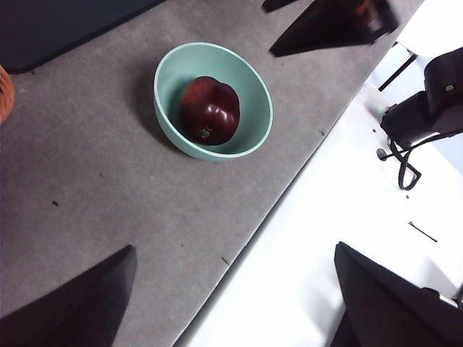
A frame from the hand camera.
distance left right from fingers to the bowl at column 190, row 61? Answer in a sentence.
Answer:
It's 4.8 cm left.
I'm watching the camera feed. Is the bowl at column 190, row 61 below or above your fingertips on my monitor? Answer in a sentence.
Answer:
In the photo, the bowl at column 190, row 61 is above the fingertips.
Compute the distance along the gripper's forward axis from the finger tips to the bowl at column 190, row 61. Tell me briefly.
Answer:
Looks like 24.8 cm.
